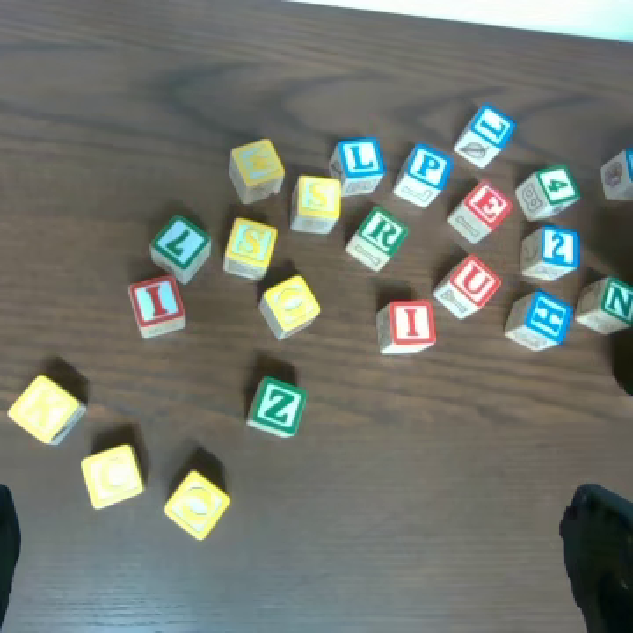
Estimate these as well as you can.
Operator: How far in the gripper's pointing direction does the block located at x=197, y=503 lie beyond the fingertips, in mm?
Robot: Approx. 186 millimetres.
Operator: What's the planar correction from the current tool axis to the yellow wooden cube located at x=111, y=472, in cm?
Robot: Left by 10.2 centimetres; down by 15.8 centimetres.
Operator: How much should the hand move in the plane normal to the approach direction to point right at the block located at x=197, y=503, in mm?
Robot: Left by 52 millimetres; down by 178 millimetres.
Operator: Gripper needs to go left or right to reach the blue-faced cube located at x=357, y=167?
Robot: Right.
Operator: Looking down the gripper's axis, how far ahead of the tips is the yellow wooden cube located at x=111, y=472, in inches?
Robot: Approx. 7.5 inches.
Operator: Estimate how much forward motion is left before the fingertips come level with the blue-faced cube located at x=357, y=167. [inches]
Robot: Approx. 13.7 inches.
